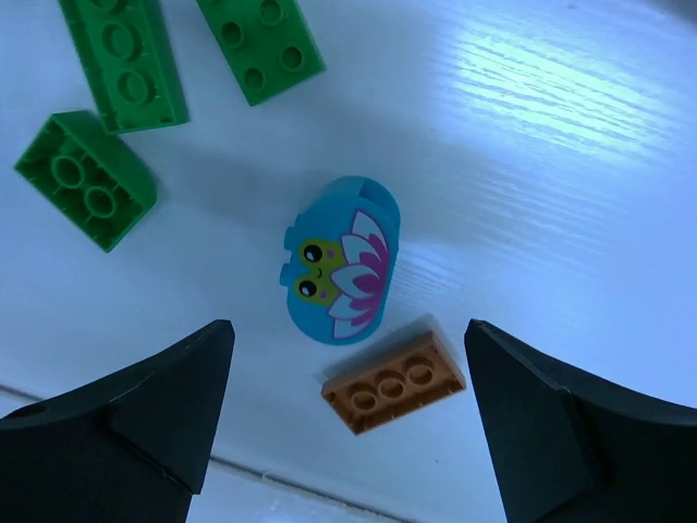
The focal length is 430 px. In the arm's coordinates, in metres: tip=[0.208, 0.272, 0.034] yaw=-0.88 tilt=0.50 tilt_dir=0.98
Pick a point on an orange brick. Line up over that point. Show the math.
Orange brick: at (394, 381)
Where the gripper would land: (356, 304)
Gap right in the picture ≈ 0.015 m
Gap up in the picture ≈ -0.054 m
Picture right, in the arm's axes = (cos(yaw), sin(yaw)) = (cos(-0.88), sin(-0.88)) = (0.637, -0.771)
Picture up, in the arm's axes = (-sin(yaw), cos(yaw)) = (0.771, 0.637)
Move = gap right × picture right + gap up × picture up = 0.015 × (0.637, -0.771) + (-0.054) × (0.771, 0.637) = (-0.032, -0.046) m
Target = tip + move = (0.208, 0.272) + (-0.032, -0.046) = (0.176, 0.226) m
Distance to move = √((-0.032)² + (-0.046)²) = 0.056 m
Lined up before moving (within 0.02 m)? 0.056 ≥ 0.02, so no
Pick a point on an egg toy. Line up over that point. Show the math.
Egg toy: at (332, 262)
Where the gripper would land: (356, 304)
Gap right in the picture ≈ -0.009 m
Gap up in the picture ≈ 0.018 m
Picture right, in the arm's axes = (cos(yaw), sin(yaw)) = (cos(-0.88), sin(-0.88)) = (0.637, -0.771)
Picture up, in the arm's axes = (-sin(yaw), cos(yaw)) = (0.771, 0.637)
Move = gap right × picture right + gap up × picture up = -0.009 × (0.637, -0.771) + 0.018 × (0.771, 0.637) = (0.008, 0.018) m
Target = tip + move = (0.208, 0.272) + (0.008, 0.018) = (0.216, 0.290) m
Distance to move = √(0.008² + 0.018²) = 0.01970 m
Lined up before moving (within 0.02 m)? 0.01970 < 0.02, so yes
